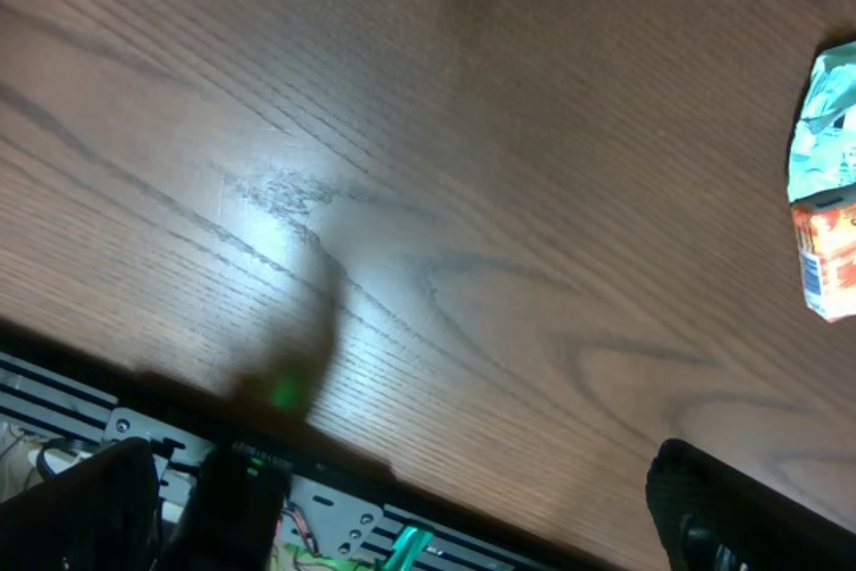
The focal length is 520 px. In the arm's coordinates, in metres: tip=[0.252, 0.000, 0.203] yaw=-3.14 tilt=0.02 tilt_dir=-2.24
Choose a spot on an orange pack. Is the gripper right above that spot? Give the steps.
Orange pack: at (848, 219)
Going straight down, the gripper lands at: (395, 180)
Error right in the image ~ 0.243 m
Error up in the image ~ -0.010 m
Image right, in the arm's axes = (cos(yaw), sin(yaw)) = (cos(-3.14), sin(-3.14)) = (-1.000, -0.002)
Image up, in the arm's axes = (-sin(yaw), cos(yaw)) = (0.002, -1.000)
Move = error right * image right + error up * image up = 0.243 * (-1.000, -0.002) + (-0.010) * (0.002, -1.000) = (-0.243, 0.010) m
New position = tip + move = (0.252, 0.000) + (-0.243, 0.010) = (0.009, 0.010) m
Distance to move = sqrt((-0.243)**2 + 0.010**2) = 0.243 m
Lined up (within 0.02 m)? 0.243 >= 0.02, so no
